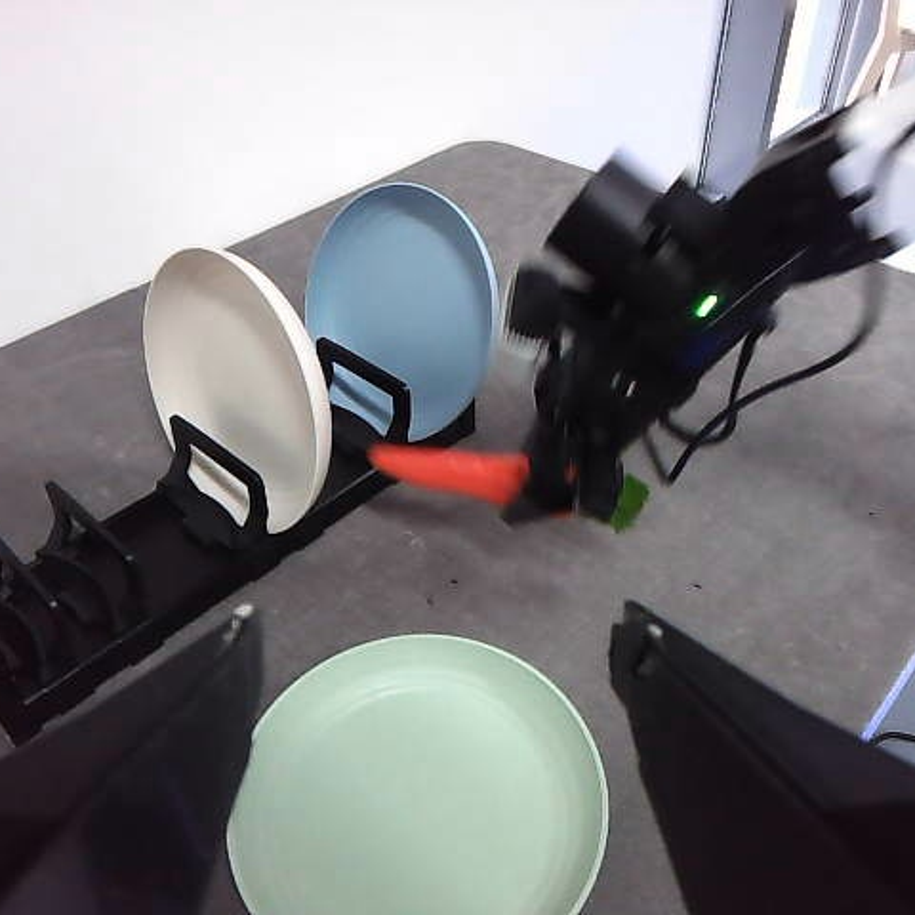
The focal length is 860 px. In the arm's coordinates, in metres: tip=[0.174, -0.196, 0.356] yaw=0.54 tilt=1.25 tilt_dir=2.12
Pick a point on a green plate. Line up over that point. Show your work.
Green plate: pixel (424, 776)
Going straight down, the gripper lands: below the image
Gap right in the image ≈ -0.022 m
Gap up in the image ≈ 0.185 m
Image right, in the arm's axes = (cos(yaw), sin(yaw)) = (cos(0.54), sin(0.54)) = (0.858, 0.514)
Image up, in the arm's axes = (-sin(yaw), cos(yaw)) = (-0.514, 0.858)
Move = gap right · image right + gap up · image up = -0.022 · (0.858, 0.514) + 0.185 · (-0.514, 0.858) = (-0.114, 0.147) m
Target = tip + move = (0.174, -0.196) + (-0.114, 0.147) = (0.060, -0.049) m
Length of the move = √((-0.114)² + 0.147²) = 0.186 m
Lined up to begin with (within 0.02 m)? 0.186 ≥ 0.02, so no
